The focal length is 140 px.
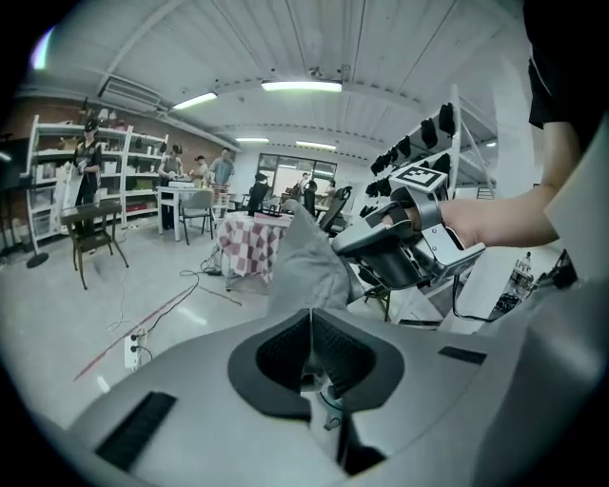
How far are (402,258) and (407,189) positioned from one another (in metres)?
0.089

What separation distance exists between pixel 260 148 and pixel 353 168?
331.4 cm

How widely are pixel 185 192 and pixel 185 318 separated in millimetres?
1714

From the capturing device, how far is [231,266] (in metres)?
0.884

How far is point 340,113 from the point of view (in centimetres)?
249.1

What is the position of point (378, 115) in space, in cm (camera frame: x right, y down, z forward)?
(145.0, -256.4, 218.5)

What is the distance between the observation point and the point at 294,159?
4.455 metres

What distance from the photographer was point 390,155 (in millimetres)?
1590

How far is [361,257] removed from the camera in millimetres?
189

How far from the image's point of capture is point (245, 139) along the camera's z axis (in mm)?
3806

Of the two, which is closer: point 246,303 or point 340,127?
point 246,303

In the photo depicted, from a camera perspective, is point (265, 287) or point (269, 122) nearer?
point (265, 287)

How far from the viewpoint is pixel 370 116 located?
230.2 cm

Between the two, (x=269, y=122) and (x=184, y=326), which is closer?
(x=184, y=326)

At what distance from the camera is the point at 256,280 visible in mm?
1394

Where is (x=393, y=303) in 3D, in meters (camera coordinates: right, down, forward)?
(0.753, 0.546, 1.084)

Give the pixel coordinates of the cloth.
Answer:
(306, 260)

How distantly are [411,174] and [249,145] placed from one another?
18.564 feet
